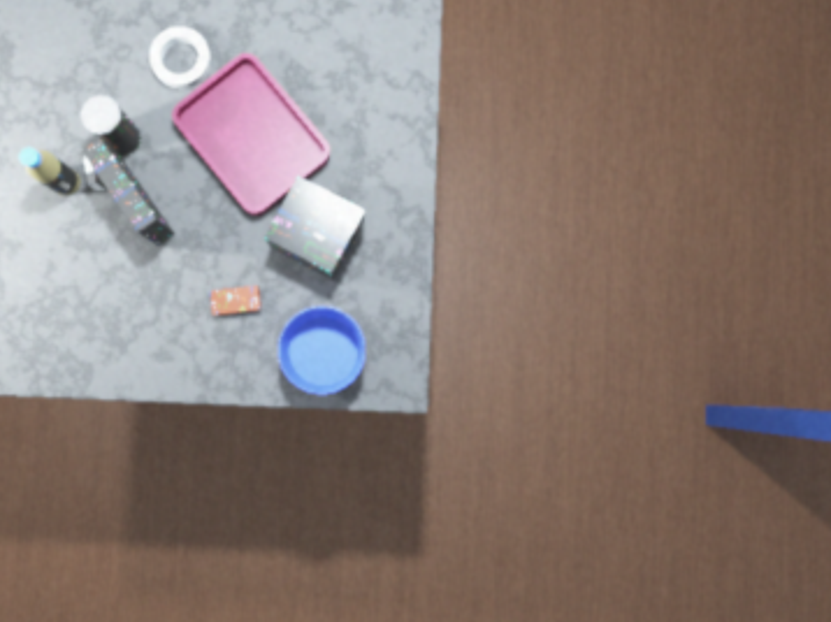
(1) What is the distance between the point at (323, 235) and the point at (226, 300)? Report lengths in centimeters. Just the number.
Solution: 22
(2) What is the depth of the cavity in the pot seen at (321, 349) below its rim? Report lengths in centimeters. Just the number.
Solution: 7
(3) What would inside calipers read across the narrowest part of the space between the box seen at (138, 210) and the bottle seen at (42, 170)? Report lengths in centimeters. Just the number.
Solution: 5
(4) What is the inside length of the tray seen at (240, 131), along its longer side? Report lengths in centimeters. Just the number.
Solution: 24
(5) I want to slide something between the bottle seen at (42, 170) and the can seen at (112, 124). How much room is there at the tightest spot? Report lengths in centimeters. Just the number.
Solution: 8
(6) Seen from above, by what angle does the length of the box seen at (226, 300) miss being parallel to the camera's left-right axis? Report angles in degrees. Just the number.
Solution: 7
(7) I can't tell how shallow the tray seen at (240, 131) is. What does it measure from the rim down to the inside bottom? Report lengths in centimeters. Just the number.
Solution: 2
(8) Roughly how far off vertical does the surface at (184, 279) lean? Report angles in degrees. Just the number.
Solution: 90
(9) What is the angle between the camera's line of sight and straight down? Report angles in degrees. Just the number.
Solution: 8
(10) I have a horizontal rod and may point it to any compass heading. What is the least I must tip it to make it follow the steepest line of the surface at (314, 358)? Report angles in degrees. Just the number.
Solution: 0
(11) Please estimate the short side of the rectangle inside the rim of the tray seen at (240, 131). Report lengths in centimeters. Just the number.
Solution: 18
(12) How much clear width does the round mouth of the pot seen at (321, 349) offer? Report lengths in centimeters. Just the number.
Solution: 15
